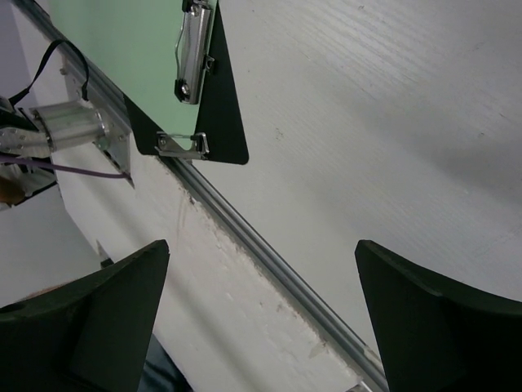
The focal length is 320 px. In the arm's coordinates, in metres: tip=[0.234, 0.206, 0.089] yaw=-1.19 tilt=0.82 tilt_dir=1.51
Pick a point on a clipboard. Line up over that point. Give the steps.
Clipboard: at (133, 38)
Going straight down, the gripper lands at: (368, 176)
Gap right in the image ≈ -0.279 m
Gap up in the image ≈ 0.072 m
Image right, in the arm's axes = (cos(yaw), sin(yaw)) = (cos(-1.19), sin(-1.19)) = (0.372, -0.928)
Image up, in the arm's axes = (-sin(yaw), cos(yaw)) = (0.928, 0.372)
Move = gap right × image right + gap up × image up = -0.279 × (0.372, -0.928) + 0.072 × (0.928, 0.372) = (-0.037, 0.286) m
New position = tip + move = (0.234, 0.206) + (-0.037, 0.286) = (0.197, 0.492) m
Distance to move = √((-0.037)² + 0.286²) = 0.288 m
Lined up already (within 0.02 m)? 0.288 ≥ 0.02, so no
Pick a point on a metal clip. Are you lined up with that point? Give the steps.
Metal clip: at (167, 147)
Going straight down, the gripper lands at: (368, 176)
Gap right in the image ≈ -0.253 m
Gap up in the image ≈ -0.045 m (as if seen from straight overhead; perspective puts the point's pixel above the landing spot)
Image right, in the arm's axes = (cos(yaw), sin(yaw)) = (cos(-1.19), sin(-1.19)) = (0.372, -0.928)
Image up, in the arm's axes = (-sin(yaw), cos(yaw)) = (0.928, 0.372)
Move = gap right × image right + gap up × image up = -0.253 × (0.372, -0.928) + (-0.045) × (0.928, 0.372) = (-0.136, 0.218) m
New position = tip + move = (0.234, 0.206) + (-0.136, 0.218) = (0.098, 0.424) m
Distance to move = √((-0.136)² + 0.218²) = 0.257 m
Lined up (within 0.02 m)? 0.257 ≥ 0.02, so no
